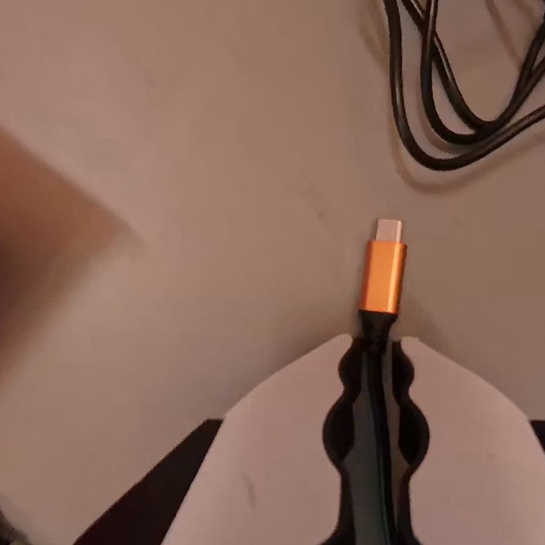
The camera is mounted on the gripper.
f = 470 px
Between the orange USB-C plug seen at (384, 274) and the point at (79, 75), what's the distance in centimeters? Number only.
8.8

Please report the distance between the lens and the orange USB-C plug seen at (384, 274). (in centimeters) Number only.
13.4

Give me the depth of the point at (130, 162). (in centimeters) Number only.
14.1

I want to know how far the point at (520, 507) is from the camera. (in centimeters) Number only.
6.2

